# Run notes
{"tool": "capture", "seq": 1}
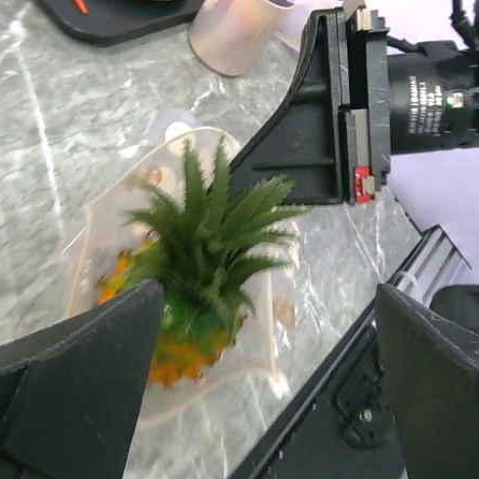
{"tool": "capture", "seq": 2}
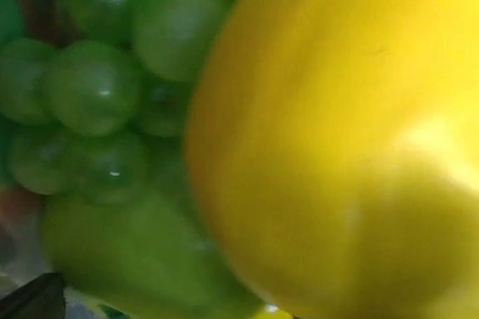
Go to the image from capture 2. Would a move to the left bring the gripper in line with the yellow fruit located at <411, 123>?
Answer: no
